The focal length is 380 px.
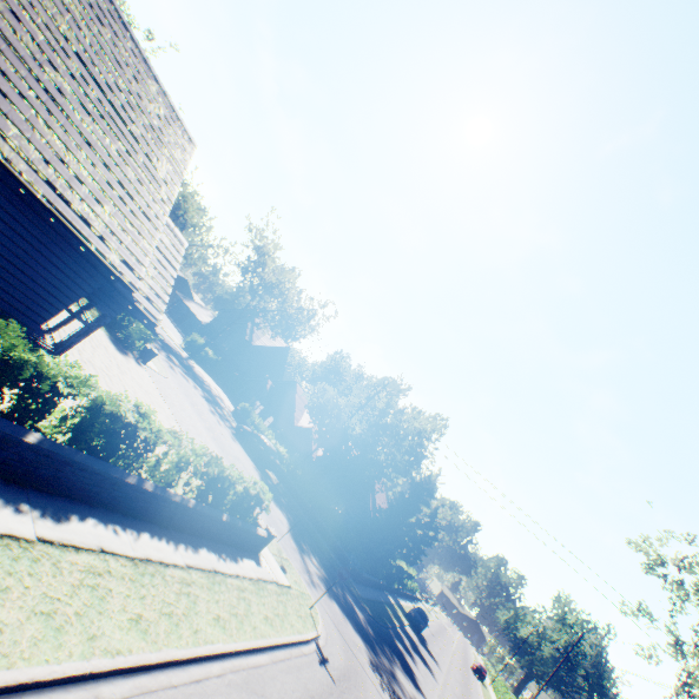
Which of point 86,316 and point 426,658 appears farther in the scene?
point 426,658

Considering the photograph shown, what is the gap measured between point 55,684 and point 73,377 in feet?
15.1

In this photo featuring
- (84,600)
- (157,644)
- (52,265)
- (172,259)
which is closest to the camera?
(84,600)

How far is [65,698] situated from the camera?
182 inches

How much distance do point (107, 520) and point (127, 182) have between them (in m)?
7.85

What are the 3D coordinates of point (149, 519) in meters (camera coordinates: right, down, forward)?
(-4.94, 4.19, 9.23)

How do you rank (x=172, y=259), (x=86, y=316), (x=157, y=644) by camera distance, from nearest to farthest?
(x=157, y=644)
(x=86, y=316)
(x=172, y=259)

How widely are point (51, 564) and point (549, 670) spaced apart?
95.9 m

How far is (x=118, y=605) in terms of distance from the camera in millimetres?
6319

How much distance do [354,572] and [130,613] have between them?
2390cm

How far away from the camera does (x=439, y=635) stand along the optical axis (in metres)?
50.7

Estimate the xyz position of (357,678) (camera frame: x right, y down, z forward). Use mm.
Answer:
(283, 11877, 13419)

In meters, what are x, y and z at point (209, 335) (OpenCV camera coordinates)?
(-22.17, -2.14, 59.49)

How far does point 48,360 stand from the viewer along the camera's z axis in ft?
22.0

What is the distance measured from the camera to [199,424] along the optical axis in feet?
72.5

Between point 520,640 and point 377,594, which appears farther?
point 520,640

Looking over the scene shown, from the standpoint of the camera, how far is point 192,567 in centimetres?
929

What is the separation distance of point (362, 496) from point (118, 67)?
2795 cm

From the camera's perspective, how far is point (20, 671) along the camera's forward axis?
14.1 ft

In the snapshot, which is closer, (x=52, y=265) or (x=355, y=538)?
(x=52, y=265)

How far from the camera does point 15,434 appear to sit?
6173 millimetres

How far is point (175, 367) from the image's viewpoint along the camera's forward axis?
30.0 meters

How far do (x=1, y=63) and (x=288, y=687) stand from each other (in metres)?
14.3
